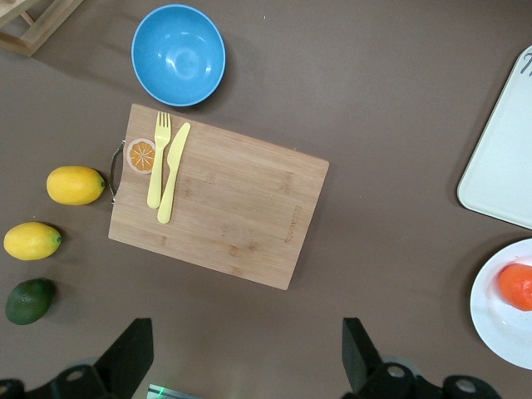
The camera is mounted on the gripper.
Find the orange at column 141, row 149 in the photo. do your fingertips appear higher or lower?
Lower.

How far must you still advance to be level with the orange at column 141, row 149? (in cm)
~37 centimeters.

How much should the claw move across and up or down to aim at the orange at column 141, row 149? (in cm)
Left 20 centimeters; up 12 centimeters.

